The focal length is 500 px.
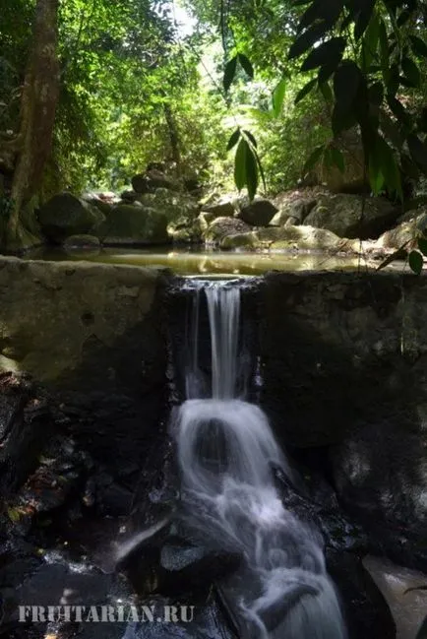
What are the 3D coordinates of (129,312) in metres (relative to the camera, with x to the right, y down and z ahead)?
(-0.74, -0.06, 4.43)

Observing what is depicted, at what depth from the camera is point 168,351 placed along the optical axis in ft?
14.8

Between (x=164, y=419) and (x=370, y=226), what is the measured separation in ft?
25.4

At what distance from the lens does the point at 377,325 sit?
4.43 metres

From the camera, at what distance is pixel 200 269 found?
671cm

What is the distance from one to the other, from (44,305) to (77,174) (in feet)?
29.6

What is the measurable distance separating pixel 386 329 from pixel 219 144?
13470 millimetres

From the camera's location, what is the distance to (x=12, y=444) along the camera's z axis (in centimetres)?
368

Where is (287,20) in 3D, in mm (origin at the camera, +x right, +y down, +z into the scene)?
(886, -3568, 5977)

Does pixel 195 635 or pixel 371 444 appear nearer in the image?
pixel 195 635

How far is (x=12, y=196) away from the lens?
8.53 m

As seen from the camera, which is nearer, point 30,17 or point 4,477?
point 4,477

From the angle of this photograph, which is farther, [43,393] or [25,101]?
[25,101]

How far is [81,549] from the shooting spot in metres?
3.60

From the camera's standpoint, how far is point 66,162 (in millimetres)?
11820

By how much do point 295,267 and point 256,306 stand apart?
9.03ft

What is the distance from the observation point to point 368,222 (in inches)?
411

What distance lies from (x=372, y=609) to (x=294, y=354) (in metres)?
2.02

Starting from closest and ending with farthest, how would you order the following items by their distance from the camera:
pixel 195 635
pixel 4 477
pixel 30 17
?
1. pixel 195 635
2. pixel 4 477
3. pixel 30 17

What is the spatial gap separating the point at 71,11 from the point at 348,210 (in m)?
7.33

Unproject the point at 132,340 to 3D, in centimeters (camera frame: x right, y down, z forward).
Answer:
(-72, 18, 444)

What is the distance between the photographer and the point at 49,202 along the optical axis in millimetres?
9984

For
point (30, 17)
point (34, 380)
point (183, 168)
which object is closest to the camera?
point (34, 380)
